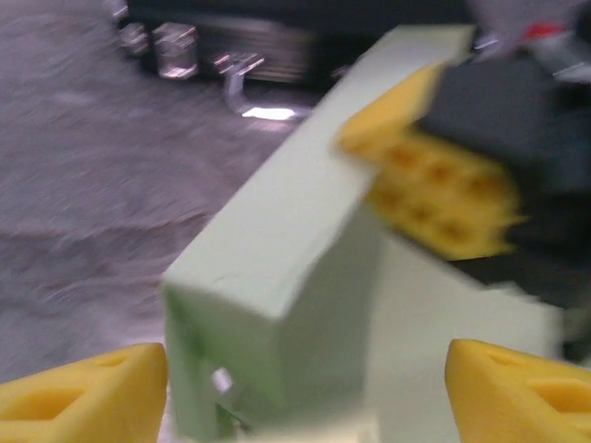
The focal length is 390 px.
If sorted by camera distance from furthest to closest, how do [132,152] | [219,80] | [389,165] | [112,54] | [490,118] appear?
[112,54]
[219,80]
[132,152]
[389,165]
[490,118]

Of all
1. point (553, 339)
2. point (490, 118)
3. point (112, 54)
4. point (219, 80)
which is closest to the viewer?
point (490, 118)

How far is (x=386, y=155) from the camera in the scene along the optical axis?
0.123 meters

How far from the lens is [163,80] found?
0.336 meters

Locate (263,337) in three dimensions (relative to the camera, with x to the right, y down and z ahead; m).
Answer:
(-0.008, 0.030, 0.100)

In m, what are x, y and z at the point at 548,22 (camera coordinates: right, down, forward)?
(0.315, -0.248, 0.475)

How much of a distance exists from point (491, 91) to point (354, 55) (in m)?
0.209

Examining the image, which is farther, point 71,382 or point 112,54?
point 112,54

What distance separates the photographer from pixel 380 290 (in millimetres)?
220

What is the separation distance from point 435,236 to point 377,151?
0.033 metres

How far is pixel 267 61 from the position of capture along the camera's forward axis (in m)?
0.308

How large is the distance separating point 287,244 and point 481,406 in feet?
0.197

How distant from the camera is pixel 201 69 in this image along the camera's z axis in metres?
0.319

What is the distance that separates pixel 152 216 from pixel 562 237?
21.5 centimetres

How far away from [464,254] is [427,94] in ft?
0.164

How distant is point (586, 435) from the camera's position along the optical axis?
0.054 metres

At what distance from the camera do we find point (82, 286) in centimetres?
21.1

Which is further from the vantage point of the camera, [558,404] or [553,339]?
[553,339]

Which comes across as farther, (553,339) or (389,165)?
(553,339)

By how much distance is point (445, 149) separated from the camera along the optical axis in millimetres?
105

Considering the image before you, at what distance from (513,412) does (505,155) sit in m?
0.059

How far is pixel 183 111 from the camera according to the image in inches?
12.23

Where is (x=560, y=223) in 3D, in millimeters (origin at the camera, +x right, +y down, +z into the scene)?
(67, 1, 96)
